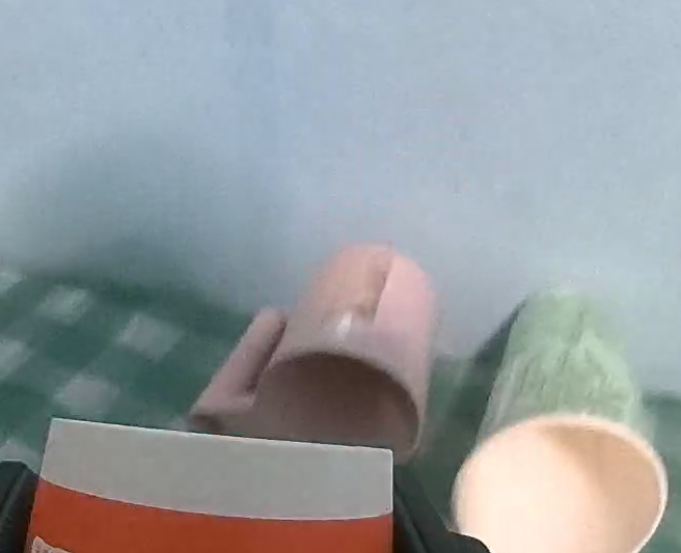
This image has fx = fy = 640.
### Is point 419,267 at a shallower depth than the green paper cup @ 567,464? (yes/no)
No

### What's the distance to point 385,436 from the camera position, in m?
0.287

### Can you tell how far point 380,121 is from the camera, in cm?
30.9

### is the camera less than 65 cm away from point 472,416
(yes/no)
Yes

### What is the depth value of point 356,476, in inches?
3.5

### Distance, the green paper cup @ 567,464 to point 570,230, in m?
0.113

